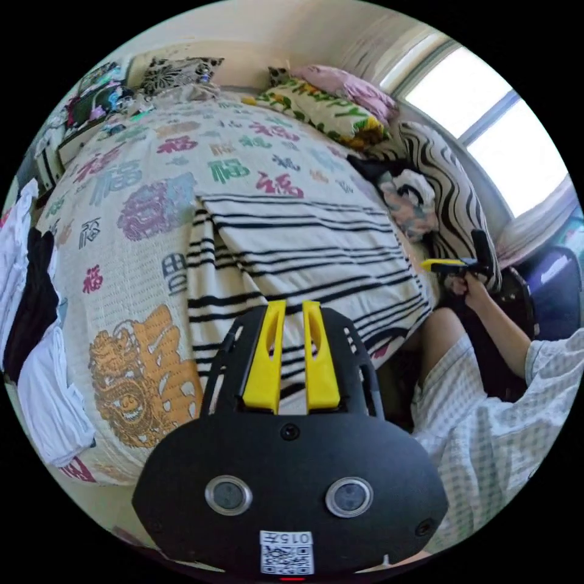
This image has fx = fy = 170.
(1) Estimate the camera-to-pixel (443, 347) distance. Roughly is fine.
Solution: Roughly 373 mm.
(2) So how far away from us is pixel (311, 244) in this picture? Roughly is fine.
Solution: Looks like 321 mm.
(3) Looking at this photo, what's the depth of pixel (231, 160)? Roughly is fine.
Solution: The camera is 338 mm from pixel (231, 160).
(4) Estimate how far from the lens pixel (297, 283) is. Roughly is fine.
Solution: I'd say 282 mm.
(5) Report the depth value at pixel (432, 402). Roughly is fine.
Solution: Looks like 276 mm.
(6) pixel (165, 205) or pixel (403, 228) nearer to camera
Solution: Pretty sure it's pixel (165, 205).
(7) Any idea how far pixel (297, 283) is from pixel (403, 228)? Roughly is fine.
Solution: Roughly 551 mm.
